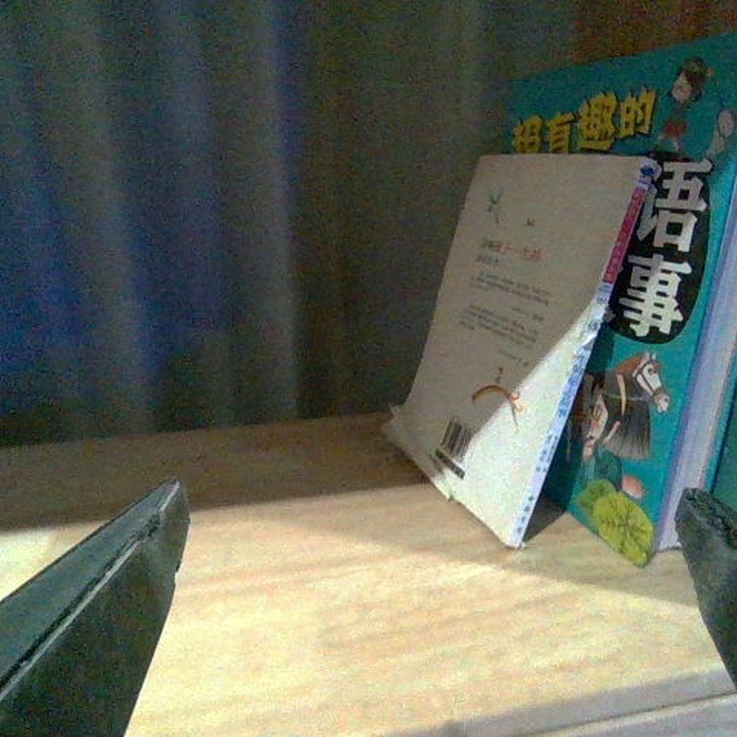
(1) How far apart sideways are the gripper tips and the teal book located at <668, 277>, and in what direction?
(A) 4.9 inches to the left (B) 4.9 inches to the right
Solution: B
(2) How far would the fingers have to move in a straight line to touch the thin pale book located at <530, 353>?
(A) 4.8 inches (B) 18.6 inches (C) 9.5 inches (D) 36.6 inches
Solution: C
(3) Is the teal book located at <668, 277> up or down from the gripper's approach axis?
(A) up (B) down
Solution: B
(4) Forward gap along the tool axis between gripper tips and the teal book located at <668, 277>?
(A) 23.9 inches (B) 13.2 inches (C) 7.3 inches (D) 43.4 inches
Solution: C
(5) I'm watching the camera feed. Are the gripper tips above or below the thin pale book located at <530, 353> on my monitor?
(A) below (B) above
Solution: A
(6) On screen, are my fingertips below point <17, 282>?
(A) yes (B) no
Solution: A
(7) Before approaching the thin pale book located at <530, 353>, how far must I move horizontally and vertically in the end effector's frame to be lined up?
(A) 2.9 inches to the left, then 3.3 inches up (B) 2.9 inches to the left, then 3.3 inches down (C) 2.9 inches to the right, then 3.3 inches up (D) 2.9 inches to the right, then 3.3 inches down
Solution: D
